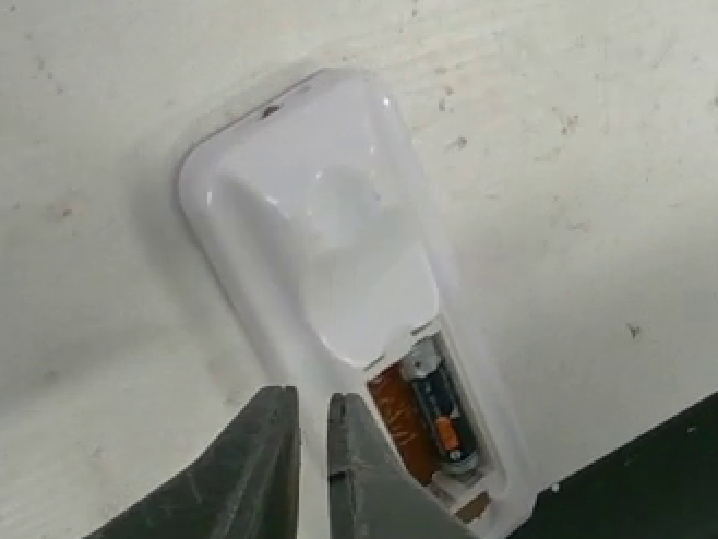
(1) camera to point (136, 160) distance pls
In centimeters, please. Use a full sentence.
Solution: The camera is separated from point (136, 160) by 18.7 centimeters.
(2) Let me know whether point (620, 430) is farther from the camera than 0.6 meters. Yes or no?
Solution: no
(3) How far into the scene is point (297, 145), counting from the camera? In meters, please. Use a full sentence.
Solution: Point (297, 145) lies at roughly 0.195 meters from the camera.
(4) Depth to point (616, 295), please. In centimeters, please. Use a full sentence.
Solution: The distance from the camera to point (616, 295) is 27.0 centimeters.
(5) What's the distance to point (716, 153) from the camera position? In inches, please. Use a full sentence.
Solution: Point (716, 153) lies at roughly 10.8 inches from the camera.
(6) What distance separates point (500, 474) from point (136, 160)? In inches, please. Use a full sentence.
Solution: The straight-line distance between point (500, 474) and point (136, 160) is 4.9 inches.
